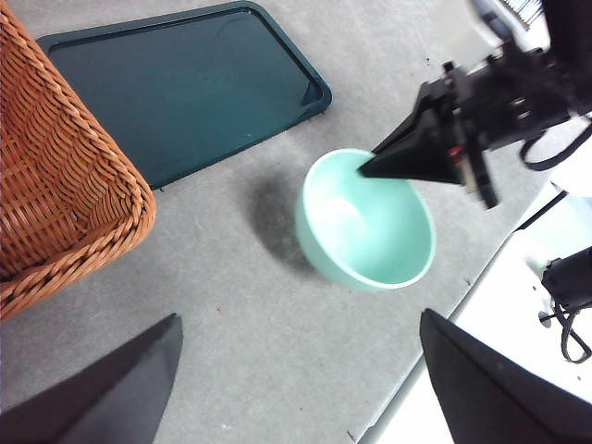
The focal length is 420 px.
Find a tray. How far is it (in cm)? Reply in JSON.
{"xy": [184, 83], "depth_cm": 40.5}
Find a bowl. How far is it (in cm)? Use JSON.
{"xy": [365, 222], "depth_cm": 39.4}
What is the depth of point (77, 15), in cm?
38.7
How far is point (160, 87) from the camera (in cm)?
39.1
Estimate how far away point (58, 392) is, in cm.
8.1
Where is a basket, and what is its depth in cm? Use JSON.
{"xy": [55, 185], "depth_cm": 30.1}
